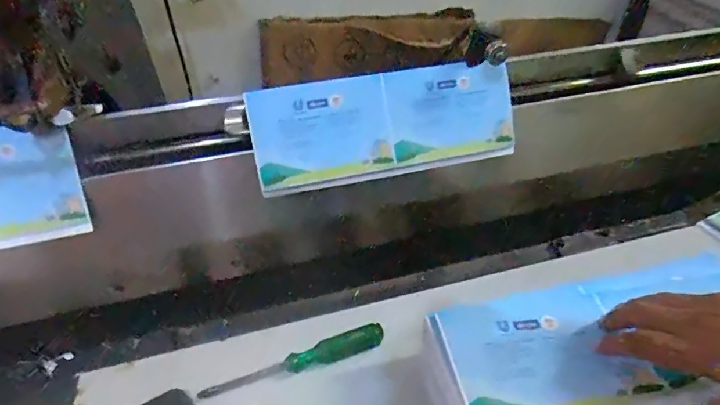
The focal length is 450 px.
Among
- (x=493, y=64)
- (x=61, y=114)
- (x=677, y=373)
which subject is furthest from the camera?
(x=493, y=64)

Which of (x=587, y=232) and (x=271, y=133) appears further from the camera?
(x=587, y=232)

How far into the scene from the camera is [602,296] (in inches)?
16.70

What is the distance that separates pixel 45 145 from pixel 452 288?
45.9 cm

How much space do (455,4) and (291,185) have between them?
0.71 meters

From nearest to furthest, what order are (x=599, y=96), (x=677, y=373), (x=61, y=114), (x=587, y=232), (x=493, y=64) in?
(x=677, y=373) → (x=61, y=114) → (x=493, y=64) → (x=599, y=96) → (x=587, y=232)

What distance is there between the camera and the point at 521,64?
0.55m

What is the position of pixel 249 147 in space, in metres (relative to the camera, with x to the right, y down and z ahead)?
(-0.121, -0.061, 0.492)

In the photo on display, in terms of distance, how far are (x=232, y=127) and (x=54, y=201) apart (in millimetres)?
193

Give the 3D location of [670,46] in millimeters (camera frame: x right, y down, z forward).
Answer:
(427, -215, 617)

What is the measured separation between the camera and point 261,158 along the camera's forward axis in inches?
19.35

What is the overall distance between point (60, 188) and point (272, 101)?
23.4 cm

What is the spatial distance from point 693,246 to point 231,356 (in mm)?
566

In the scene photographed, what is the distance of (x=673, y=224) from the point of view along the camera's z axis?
0.76m

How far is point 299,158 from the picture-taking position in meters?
0.50

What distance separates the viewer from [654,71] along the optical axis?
63.0cm

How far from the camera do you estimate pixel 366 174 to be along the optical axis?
519 mm

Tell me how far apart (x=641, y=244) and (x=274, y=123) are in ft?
1.57

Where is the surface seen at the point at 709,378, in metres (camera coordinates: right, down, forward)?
(0.259, 0.130, 0.334)

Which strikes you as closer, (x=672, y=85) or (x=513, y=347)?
(x=513, y=347)

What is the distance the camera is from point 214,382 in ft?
1.45

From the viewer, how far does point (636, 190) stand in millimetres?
694

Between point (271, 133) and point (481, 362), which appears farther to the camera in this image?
point (271, 133)
